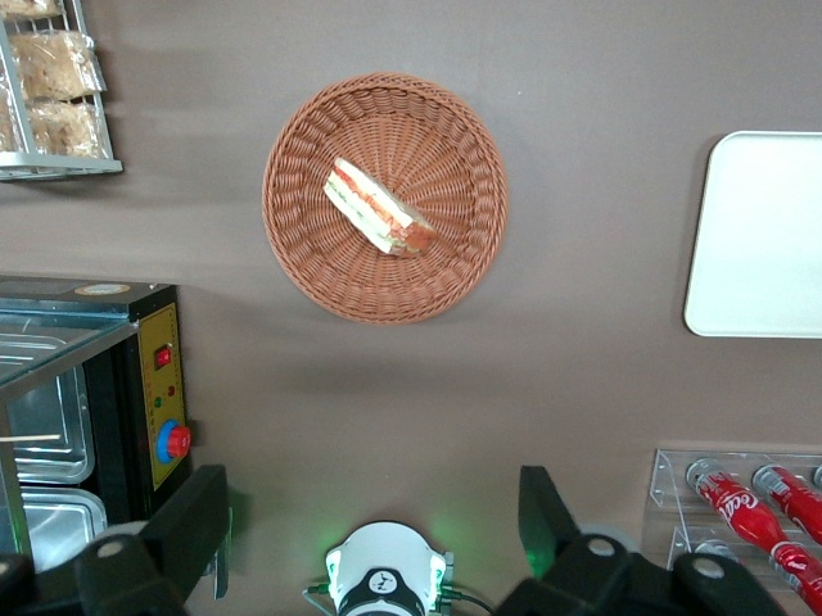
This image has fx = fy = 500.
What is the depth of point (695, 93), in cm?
60.6
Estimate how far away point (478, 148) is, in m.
0.586
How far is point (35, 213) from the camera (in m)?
0.656
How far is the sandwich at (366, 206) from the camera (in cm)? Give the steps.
Real size ~ 14.2 cm
Opposite edges: (328, 176), (422, 250)
Size in the image = sqrt((422 - 328)**2 + (250 - 176)**2) = 120 px
Depth = focal length * real size / size in the image = 500 * 14.2 / 120 = 59.2 cm
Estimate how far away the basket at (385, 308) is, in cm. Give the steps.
Real size ~ 29.2 cm
Opposite edges: (385, 73), (385, 322)
Size in the image = 322 - 73 = 249 px
Depth = focal length * real size / size in the image = 500 * 29.2 / 249 = 58.6 cm
